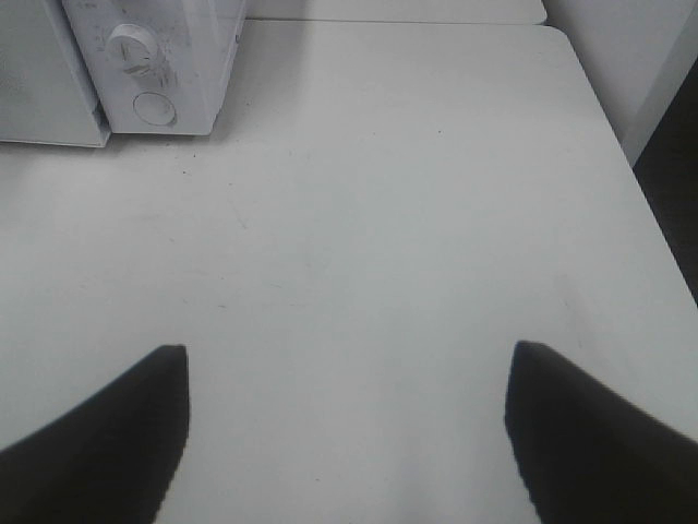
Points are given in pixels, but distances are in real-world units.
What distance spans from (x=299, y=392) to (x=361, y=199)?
189 mm

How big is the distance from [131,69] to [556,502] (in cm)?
44.6

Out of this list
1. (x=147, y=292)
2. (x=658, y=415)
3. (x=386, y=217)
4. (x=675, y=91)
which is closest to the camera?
(x=658, y=415)

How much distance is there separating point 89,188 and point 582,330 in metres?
0.425

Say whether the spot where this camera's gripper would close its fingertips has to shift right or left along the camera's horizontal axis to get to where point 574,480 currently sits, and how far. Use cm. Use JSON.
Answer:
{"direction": "right", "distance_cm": 3.8}

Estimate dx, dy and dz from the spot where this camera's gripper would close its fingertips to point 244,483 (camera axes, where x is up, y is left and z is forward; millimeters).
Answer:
(-114, 62, 208)

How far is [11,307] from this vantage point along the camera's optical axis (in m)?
0.407

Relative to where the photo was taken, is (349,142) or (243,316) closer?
(243,316)

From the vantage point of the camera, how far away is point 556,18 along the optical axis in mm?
745

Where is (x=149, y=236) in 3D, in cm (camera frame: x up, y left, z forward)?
(0.3, 16.5, 45.3)

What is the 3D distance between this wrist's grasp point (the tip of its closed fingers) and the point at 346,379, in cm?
25.9

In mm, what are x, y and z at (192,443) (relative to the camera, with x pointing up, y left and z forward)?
(-127, 98, 343)

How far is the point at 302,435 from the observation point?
1.137 ft

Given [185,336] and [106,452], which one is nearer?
[106,452]

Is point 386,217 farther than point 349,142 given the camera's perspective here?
No

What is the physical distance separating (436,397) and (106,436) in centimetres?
30.7

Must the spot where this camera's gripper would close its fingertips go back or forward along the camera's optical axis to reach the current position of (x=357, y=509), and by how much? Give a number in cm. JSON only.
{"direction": "forward", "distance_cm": 19.9}

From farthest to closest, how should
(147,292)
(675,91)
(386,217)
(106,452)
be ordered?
1. (675,91)
2. (386,217)
3. (147,292)
4. (106,452)

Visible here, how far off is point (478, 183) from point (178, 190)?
27.2 centimetres

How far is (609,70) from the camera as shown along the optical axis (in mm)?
610

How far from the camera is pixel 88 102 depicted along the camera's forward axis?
488 millimetres

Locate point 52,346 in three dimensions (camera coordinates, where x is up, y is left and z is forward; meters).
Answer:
(-0.075, 0.208, 0.386)

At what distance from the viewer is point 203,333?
394mm

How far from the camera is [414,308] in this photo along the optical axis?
1.344ft

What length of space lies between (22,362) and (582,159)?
0.500 meters

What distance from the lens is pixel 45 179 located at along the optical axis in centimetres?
49.4

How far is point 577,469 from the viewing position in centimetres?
9.2
